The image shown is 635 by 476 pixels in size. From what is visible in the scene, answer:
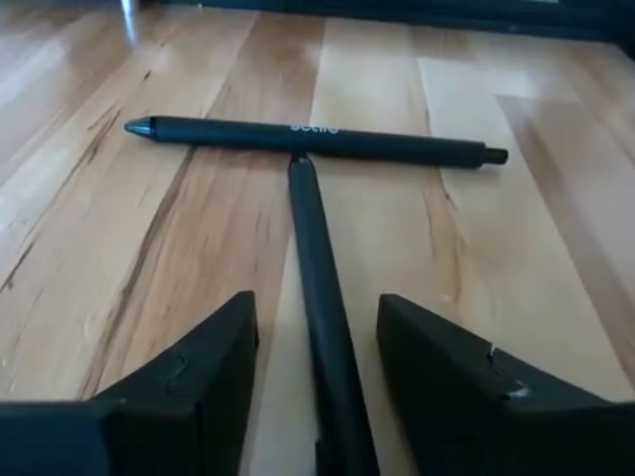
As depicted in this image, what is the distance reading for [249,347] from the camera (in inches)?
3.51

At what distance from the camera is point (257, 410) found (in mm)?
91

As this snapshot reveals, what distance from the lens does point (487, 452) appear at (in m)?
0.063

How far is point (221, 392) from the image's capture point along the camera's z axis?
6.6 centimetres

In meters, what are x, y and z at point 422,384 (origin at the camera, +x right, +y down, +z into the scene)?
(0.020, 0.028, 0.082)

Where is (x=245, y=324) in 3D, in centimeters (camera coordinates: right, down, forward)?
(-1.5, 1.8, 8.6)

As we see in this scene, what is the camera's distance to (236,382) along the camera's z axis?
7.7cm

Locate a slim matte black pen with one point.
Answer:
(322, 317)

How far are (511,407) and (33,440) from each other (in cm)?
5.6

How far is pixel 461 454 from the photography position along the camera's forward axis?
0.230ft

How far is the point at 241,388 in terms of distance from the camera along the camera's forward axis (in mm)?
82

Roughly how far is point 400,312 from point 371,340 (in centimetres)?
1.6

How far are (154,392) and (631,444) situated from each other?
0.054m

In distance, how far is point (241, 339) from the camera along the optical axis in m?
0.081
